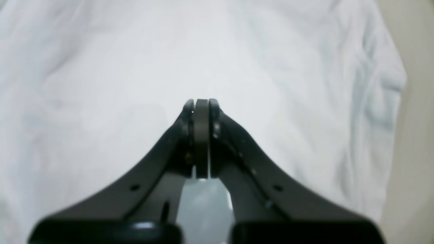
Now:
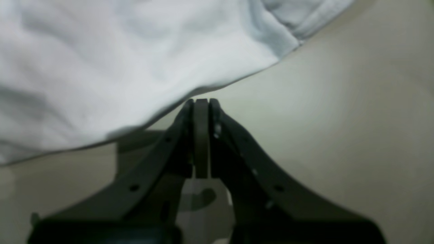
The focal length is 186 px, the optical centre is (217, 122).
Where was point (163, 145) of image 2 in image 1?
on the gripper
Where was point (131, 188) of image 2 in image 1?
on the gripper
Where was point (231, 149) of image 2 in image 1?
on the gripper
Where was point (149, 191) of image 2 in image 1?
on the gripper
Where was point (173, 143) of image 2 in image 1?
on the gripper
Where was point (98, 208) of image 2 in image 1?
on the gripper
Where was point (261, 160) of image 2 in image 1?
on the gripper
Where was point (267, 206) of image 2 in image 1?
on the gripper
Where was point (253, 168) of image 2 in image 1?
on the gripper
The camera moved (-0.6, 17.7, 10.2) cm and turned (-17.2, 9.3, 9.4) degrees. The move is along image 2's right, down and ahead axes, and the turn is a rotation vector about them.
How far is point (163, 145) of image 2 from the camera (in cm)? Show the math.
In image 1: it moves with the camera, so can't triangulate
Depth ≈ 7.9 cm
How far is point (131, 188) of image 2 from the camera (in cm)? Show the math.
In image 1: it moves with the camera, so can't triangulate
Depth ≈ 5.8 cm
